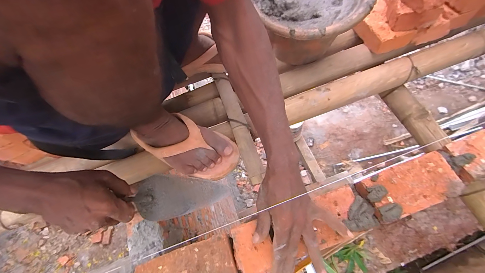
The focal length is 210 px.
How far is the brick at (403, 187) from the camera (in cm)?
38.5
